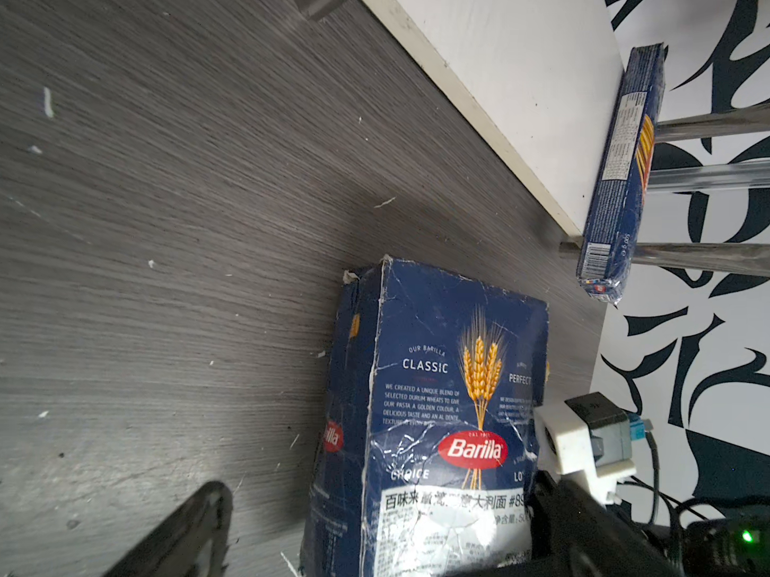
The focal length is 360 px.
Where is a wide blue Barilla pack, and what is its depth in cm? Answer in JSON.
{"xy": [438, 350], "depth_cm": 20.6}
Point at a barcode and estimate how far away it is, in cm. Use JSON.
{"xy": [597, 251], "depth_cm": 39.3}
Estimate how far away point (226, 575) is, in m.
0.221
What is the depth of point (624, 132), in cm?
40.2
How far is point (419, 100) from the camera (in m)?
0.284
